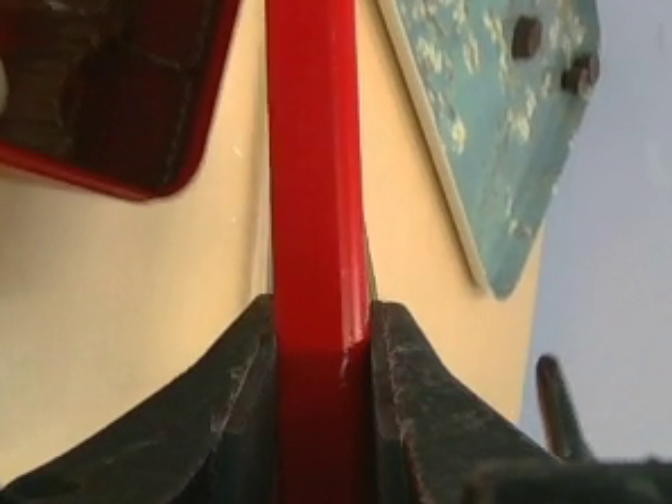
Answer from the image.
Depth check: which is nearer the camera, the spot at pixel <315, 152> or the spot at pixel <141, 218>? Tell me briefly.
The spot at pixel <315, 152> is closer to the camera.
Depth check: which is nearer the camera, the spot at pixel <48, 148> or the spot at pixel <648, 41>? Tell me briefly.
The spot at pixel <48, 148> is closer to the camera.
Depth check: which is nearer the camera, the spot at pixel <154, 5> or the spot at pixel <560, 276>? Tell me briefly.
The spot at pixel <154, 5> is closer to the camera.
Give me the depth of the spot at pixel <571, 236>. Tell me briefly.
It's 82.1 centimeters away.
distance the spot at pixel <48, 148> and the spot at pixel <141, 218>
Tell me briefly.
9.8 centimeters
Not the pixel distance, the real one: how far is the spot at pixel <154, 5> from the spot at pixel <571, 236>? Tell me briefly.
59.8 centimeters
